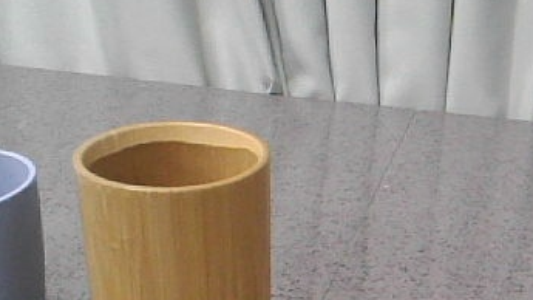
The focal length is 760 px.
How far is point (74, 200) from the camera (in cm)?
58.0
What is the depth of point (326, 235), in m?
0.542
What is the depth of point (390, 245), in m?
0.531
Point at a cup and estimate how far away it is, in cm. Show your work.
Position in the image: (173, 194)
Endpoints: (89, 285), (268, 284)
Span in the image = sqrt((268 - 89)^2 + (285 - 284)^2) = 179 px
Physical span: about 7.6 cm
Depth = focal length * physical span / span in the image = 760 * 7.6 / 179 = 32.3 cm
